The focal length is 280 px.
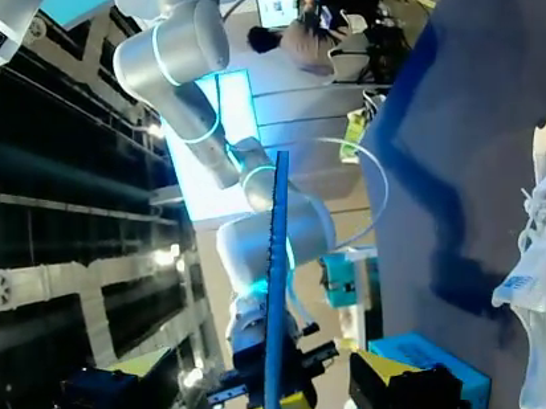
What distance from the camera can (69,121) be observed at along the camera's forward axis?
141.34 inches

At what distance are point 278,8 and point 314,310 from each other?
9.114 feet

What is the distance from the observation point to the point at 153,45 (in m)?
0.36

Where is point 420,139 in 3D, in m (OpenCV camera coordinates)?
(0.325, -0.154, 0.552)

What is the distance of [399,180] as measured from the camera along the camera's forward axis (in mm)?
711

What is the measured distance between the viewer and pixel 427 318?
56.9 cm

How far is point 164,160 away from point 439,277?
21.615 feet

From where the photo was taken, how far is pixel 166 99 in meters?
0.43

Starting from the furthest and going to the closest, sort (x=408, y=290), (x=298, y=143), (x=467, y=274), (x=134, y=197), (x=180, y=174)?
(x=134, y=197), (x=298, y=143), (x=180, y=174), (x=408, y=290), (x=467, y=274)

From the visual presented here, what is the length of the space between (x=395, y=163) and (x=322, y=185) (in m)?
1.52

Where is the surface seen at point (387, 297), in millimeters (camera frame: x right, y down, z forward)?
(403, 311, 880)

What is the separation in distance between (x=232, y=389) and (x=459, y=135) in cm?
50.7

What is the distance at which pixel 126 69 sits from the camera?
0.37m

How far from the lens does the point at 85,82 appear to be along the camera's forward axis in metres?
3.87

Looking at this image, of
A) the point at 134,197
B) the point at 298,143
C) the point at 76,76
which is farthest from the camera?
the point at 134,197

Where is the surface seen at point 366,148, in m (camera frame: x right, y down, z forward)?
(0.332, -0.206, 0.957)

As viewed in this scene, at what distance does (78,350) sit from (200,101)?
437.5cm

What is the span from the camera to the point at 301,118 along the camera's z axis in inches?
88.61

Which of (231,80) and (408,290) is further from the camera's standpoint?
(231,80)

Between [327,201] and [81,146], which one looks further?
[81,146]

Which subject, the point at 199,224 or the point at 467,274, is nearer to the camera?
the point at 467,274

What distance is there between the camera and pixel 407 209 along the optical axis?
67.8 cm

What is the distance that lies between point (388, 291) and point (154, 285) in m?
5.38
